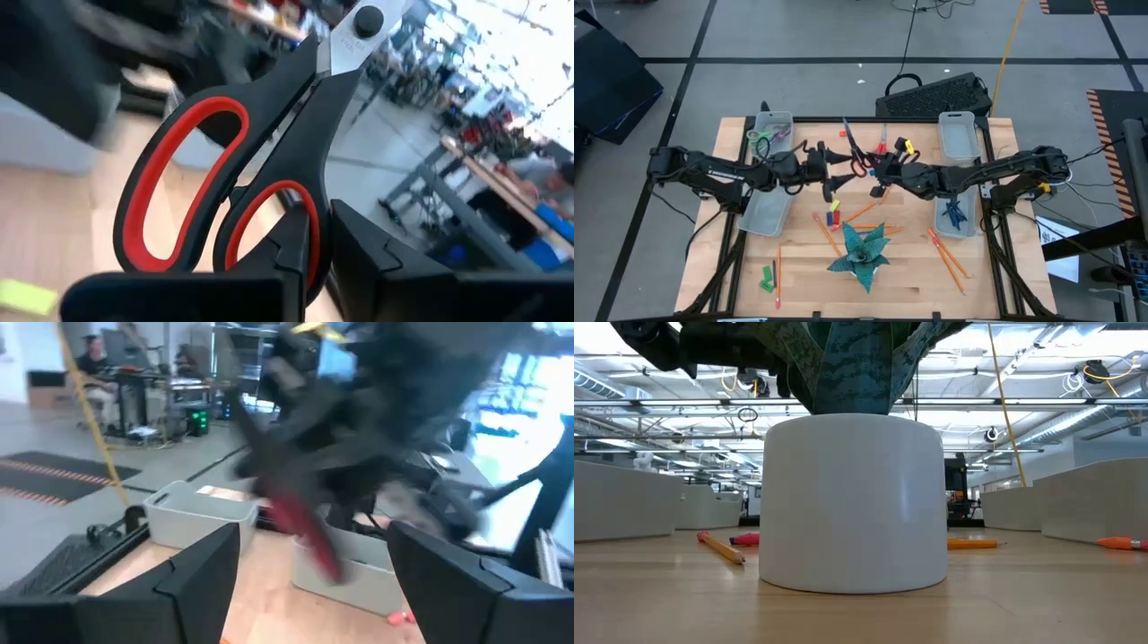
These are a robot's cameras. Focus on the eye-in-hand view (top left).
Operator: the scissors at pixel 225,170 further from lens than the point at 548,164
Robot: no
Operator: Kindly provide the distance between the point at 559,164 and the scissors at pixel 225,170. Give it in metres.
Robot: 3.162
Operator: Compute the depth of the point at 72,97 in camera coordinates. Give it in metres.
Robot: 0.082
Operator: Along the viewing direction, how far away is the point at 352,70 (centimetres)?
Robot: 10.0
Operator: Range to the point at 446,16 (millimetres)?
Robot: 4185
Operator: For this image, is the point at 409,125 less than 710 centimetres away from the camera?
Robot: yes
